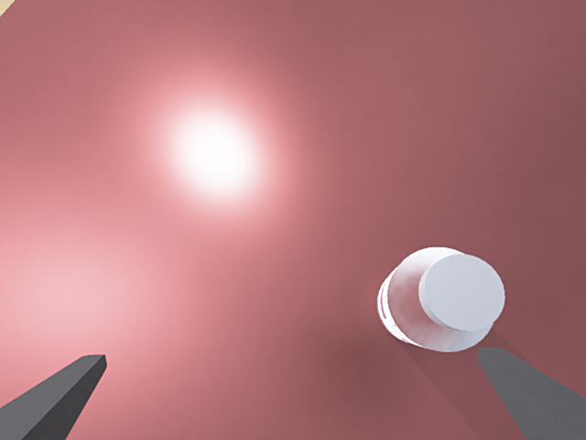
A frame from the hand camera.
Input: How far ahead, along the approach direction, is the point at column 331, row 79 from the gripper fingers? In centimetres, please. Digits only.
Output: 25.8
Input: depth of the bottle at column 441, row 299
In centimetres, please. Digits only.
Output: 14.5
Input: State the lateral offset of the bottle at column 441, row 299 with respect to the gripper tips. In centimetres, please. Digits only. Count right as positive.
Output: 6.0
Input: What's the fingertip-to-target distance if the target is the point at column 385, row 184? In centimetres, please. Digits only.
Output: 21.3
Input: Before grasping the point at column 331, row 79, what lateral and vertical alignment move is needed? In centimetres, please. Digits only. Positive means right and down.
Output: (3.7, -8.6)
